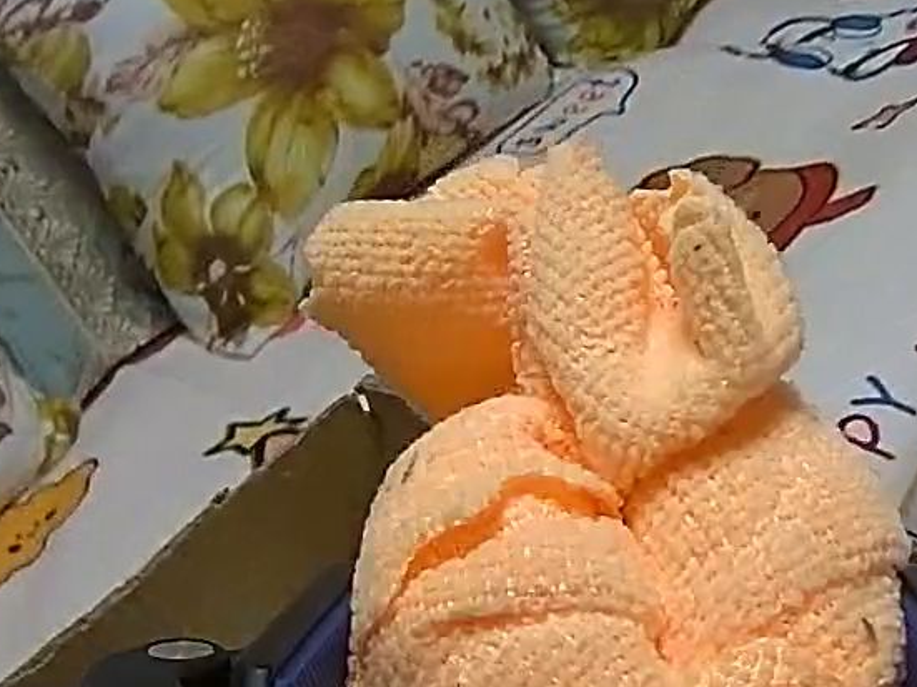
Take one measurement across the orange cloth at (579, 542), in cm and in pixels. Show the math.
Actual size ≈ 5.1 cm
Edge pixels: (360, 558), (896, 519)
Size in pixels = √((896 − 360)² + (558 − 519)²) = 537 px
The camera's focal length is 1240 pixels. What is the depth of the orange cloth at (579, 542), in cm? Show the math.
Distance from the camera = focal length × actual size / size in pixels = 1240 × 5.1 / 537 = 11.8 cm
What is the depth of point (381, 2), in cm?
100.6
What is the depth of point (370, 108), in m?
0.976
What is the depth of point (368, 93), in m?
0.977
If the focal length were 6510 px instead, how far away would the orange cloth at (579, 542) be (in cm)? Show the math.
Distance from the camera = focal length × actual size / size in pixels = 6510 × 5.1 / 537 = 61.8 cm
